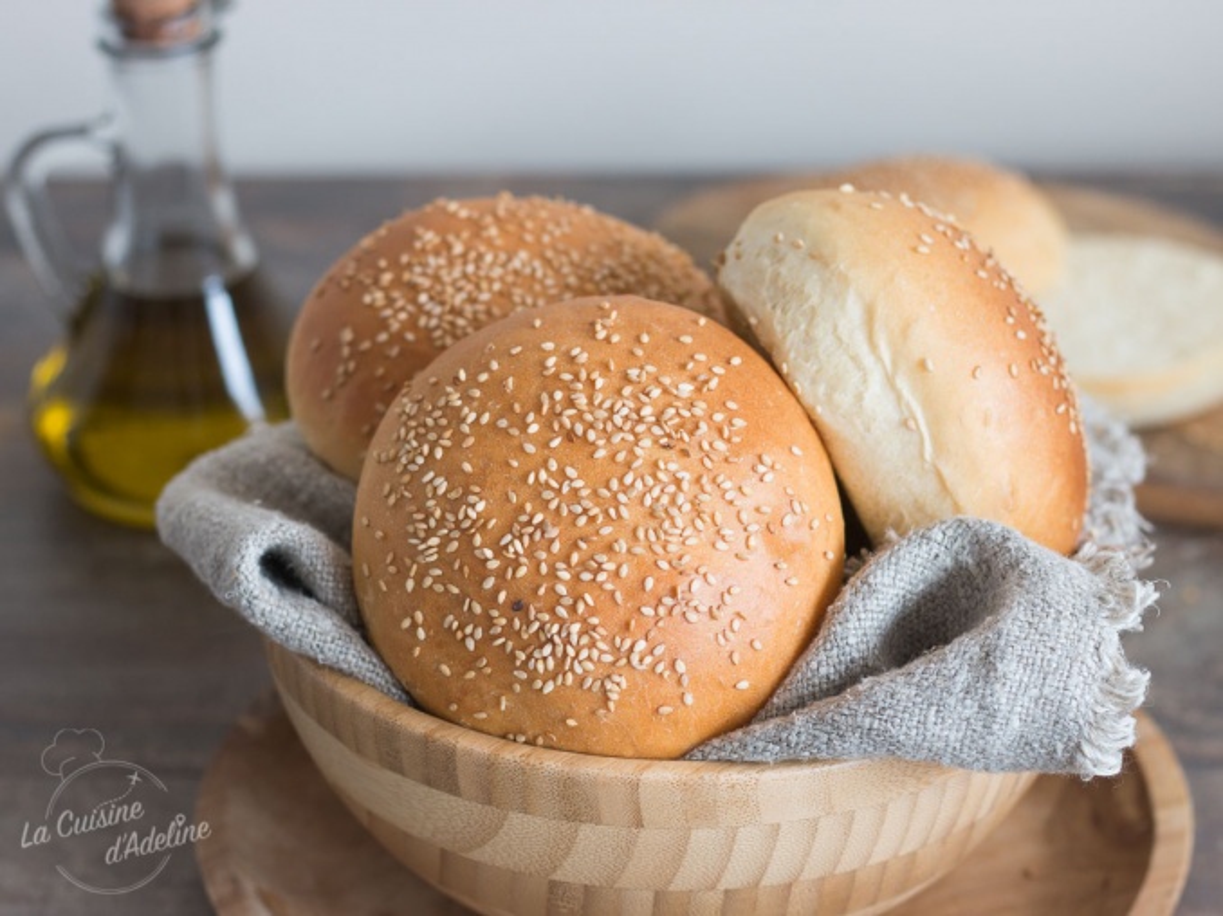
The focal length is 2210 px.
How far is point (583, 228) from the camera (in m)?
0.575
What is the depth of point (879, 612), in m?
0.483
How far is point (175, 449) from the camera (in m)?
0.662
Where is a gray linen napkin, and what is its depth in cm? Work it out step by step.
Pixel: (857, 687)
Endpoints: (165, 536), (1146, 680)
Size in the image = sqrt((1146 - 165)^2 + (680 - 536)^2) = 992 px
Real size: about 21.6 cm
Depth = focal length * real size / size in the image = 2210 * 21.6 / 992 = 48.1 cm
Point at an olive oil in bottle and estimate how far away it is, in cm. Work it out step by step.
Pixel: (154, 388)
Endpoints: (51, 460), (275, 303)
Size in the image = sqrt((275 - 51)^2 + (460 - 303)^2) = 274 px
Real size: about 8.2 cm
Depth = focal length * real size / size in the image = 2210 * 8.2 / 274 = 66.1 cm
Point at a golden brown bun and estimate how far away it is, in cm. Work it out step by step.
Pixel: (597, 531)
Endpoints: (356, 556), (839, 505)
Size in the image = sqrt((839 - 356)^2 + (556 - 505)^2) = 486 px
Real size: about 10.6 cm
Depth = focal length * real size / size in the image = 2210 * 10.6 / 486 = 48.2 cm
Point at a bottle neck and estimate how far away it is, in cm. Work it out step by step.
Pixel: (170, 177)
Endpoints: (159, 51), (179, 294)
Size in the image = sqrt((179 - 159)^2 + (294 - 51)^2) = 244 px
Real size: about 7.3 cm
Depth = focal length * real size / size in the image = 2210 * 7.3 / 244 = 66.1 cm
